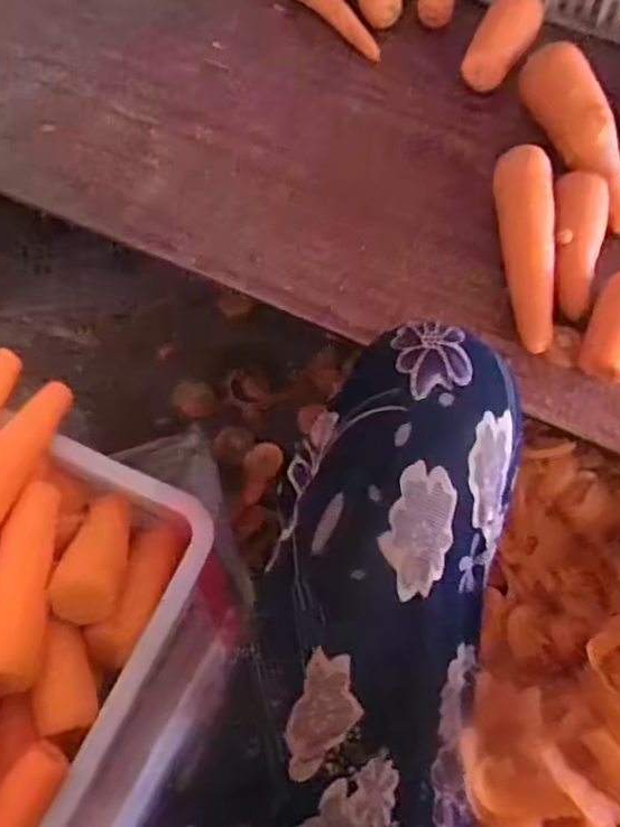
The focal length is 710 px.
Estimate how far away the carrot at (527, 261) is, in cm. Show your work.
Opposite edges: (527, 144), (527, 350)
Actual span ≈ 16.9 cm
Span in the image = 350 − 144 = 206 px
Distance = focal length × actual span ÷ span in the image = 710 × 16.9 ÷ 206 = 58.2 cm
